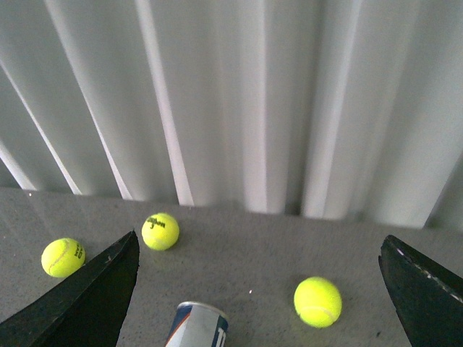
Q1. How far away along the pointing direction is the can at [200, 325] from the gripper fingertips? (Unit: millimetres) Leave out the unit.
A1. 145

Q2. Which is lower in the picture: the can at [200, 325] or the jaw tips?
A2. the can at [200, 325]

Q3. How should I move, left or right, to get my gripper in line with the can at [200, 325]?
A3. left

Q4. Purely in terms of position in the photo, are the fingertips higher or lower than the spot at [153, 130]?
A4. lower

